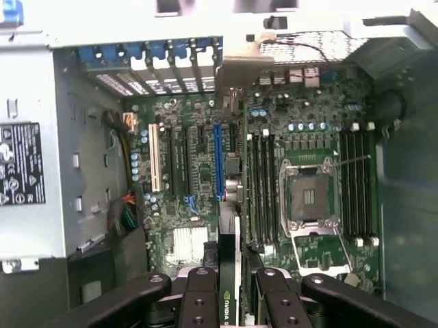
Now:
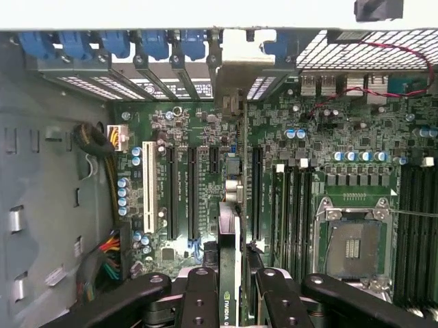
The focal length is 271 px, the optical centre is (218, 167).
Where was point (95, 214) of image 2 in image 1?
[116, 177]
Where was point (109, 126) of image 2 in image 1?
[124, 114]
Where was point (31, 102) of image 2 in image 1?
[81, 91]
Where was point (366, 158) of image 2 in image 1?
[312, 128]
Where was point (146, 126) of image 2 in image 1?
[150, 114]
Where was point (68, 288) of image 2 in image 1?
[103, 220]
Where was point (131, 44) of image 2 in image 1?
[143, 51]
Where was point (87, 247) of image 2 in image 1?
[113, 197]
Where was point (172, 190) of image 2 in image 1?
[172, 160]
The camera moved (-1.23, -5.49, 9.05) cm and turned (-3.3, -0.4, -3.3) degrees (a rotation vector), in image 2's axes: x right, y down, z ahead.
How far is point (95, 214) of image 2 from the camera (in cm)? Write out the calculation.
Match in image 1: (116, 177)
Lens distortion: small
With the camera's turn undone = (116, 177) rotated by (3.3, 0.4, 3.3) degrees = (118, 156)
Disparity in y = 156 - 214 = -58 px
Pixels from centre = 156 - 167 = -11 px
Depth = (focal length × move down - pixels from centre × move ahead) / disparity = (271 × (-5.49) - (-11) × 9.05) / (-58) = (-1487.79 - (-99.55)) / (-58) = -1388.24 / (-58) = 23.9 cm
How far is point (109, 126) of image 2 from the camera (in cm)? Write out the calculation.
Match in image 1: (124, 114)
Lens distortion: small
With the camera's turn undone = (124, 114) rotated by (3.3, 0.4, 3.3) degrees = (129, 92)
Disparity in y = 92 - 126 = -34 px
Pixels from centre = 92 - 167 = -75 px
Depth = (focal length × move down - pixels from centre × move ahead) / disparity = (271 × (-5.49) - (-75) × 9.05) / (-34) = (-1487.79 - (-678.75)) / (-34) = -809.04 / (-34) = 23.8 cm
